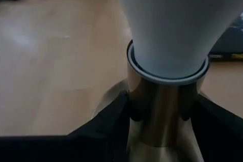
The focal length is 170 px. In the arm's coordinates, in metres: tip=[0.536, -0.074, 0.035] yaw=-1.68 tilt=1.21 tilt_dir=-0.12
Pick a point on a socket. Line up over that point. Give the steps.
Socket: pixel (162, 116)
Going straight down, the gripper lands at: (156, 127)
Gap right in the picture: about -0.001 m
Gap up in the picture: about -0.023 m (measured parallel to the ground, though from here the point appears above the landing spot)
Picture right, in the arm's axes = (cos(yaw), sin(yaw)) = (cos(-1.68), sin(-1.68)) = (-0.109, -0.994)
Picture up, in the arm's axes = (-sin(yaw), cos(yaw)) = (0.994, -0.109)
Move = gap right * picture right + gap up * picture up = -0.001 * (-0.109, -0.994) + (-0.023) * (0.994, -0.109) = (-0.023, 0.004) m
Target = tip + move = (0.536, -0.074) + (-0.023, 0.004) = (0.513, -0.070) m
Length of the move = sqrt((-0.023)^2 + 0.004^2) = 0.023 m
Lined up before the move (within 0.02 m)? 0.023 >= 0.02, so no
